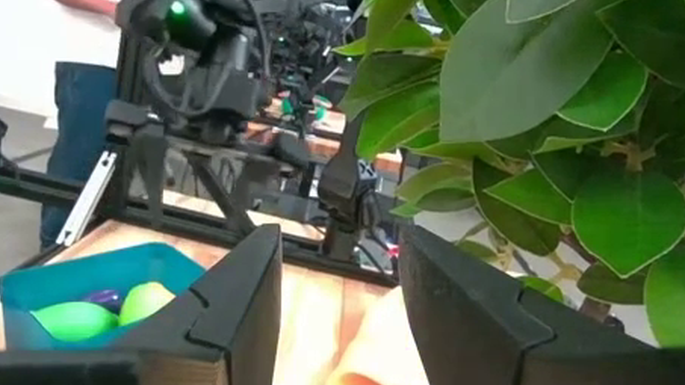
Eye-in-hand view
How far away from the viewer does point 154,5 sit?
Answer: Around 38.0 cm.
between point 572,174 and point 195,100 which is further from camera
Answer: Point 195,100.
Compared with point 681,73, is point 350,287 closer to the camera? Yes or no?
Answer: No.
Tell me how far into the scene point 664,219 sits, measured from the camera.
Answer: Around 9.9 cm.
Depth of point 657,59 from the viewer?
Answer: Around 9.4 cm.
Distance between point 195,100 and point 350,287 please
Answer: Around 41.7 cm.
